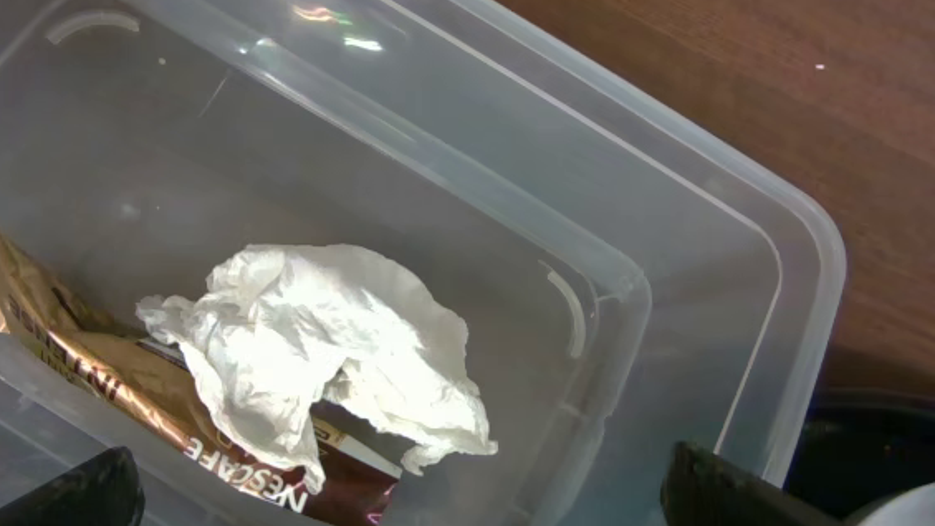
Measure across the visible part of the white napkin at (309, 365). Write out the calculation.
True span: about 9.8 cm
Opposite edges: (198, 395), (466, 325)
Apparent span = sqrt((466 - 198)^2 + (395 - 325)^2) = 277 px
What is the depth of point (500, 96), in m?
0.178
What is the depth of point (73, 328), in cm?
18.7
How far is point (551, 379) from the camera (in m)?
0.233
